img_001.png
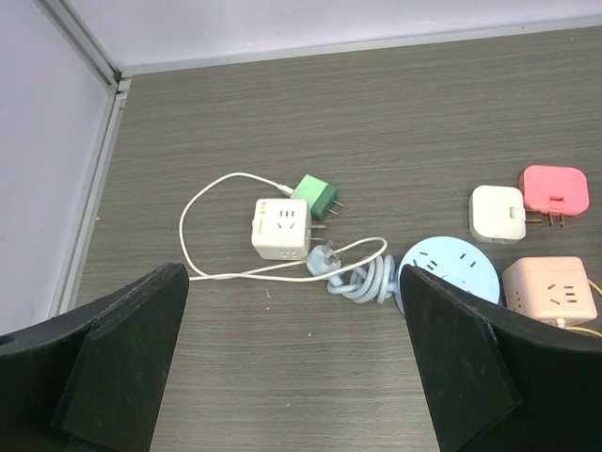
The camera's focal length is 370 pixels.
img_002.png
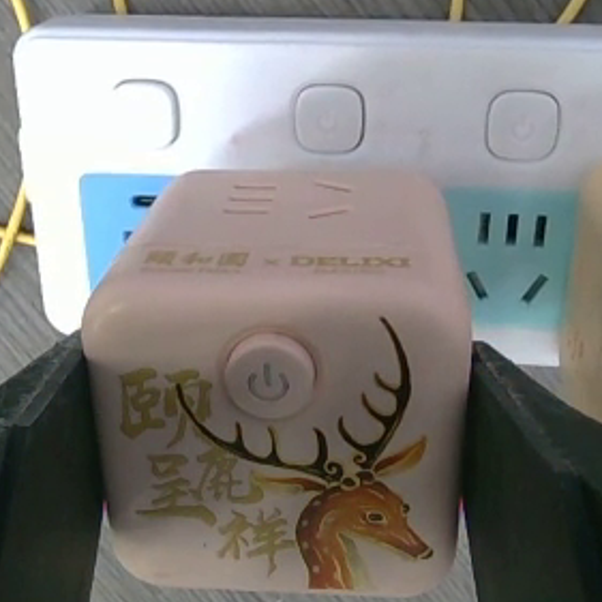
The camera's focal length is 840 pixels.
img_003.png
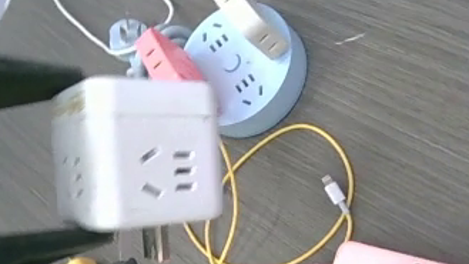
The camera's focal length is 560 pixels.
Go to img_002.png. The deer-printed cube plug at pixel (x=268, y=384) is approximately 2.2 inches in width.
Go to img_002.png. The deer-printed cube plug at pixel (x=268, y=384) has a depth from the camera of 4.7 inches.
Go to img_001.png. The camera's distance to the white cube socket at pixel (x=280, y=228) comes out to 15.3 inches.
